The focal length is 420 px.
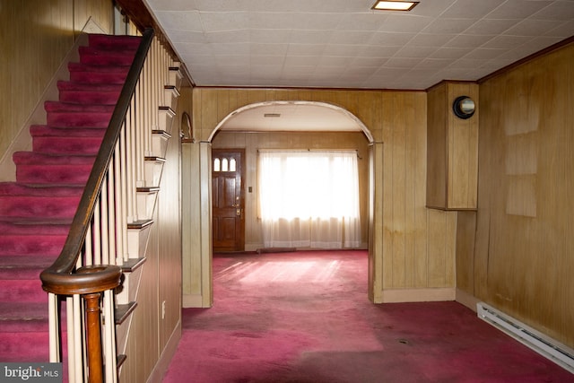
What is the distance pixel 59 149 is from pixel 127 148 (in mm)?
1362

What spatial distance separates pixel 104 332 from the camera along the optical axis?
1.93 metres

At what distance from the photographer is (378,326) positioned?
4340mm

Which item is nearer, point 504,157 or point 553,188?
point 553,188

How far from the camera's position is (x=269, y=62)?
3986 mm

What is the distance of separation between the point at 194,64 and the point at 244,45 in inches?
30.2

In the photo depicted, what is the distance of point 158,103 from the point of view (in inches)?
120

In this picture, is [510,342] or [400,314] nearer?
[510,342]

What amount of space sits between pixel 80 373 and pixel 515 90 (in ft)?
14.1

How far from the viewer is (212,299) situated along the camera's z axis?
203 inches

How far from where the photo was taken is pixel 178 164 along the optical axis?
4.05 meters

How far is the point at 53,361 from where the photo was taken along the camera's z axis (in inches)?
61.6

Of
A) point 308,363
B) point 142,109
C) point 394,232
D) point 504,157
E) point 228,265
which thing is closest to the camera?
point 142,109

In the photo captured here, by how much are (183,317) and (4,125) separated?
8.79 ft

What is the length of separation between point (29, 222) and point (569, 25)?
400 centimetres

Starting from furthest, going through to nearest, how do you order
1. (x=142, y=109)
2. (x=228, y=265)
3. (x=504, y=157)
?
(x=228, y=265) → (x=504, y=157) → (x=142, y=109)

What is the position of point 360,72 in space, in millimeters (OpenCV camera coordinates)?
(773, -1246, 4375)

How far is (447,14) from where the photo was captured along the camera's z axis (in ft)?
9.48

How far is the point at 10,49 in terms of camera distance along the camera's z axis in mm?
3041

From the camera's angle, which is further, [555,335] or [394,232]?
[394,232]

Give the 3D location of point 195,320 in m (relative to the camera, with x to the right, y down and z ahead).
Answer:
(-0.99, 1.41, 4.56)

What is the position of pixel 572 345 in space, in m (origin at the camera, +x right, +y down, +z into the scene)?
(2.30, 1.24, 3.37)

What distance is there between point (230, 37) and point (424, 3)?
4.80ft
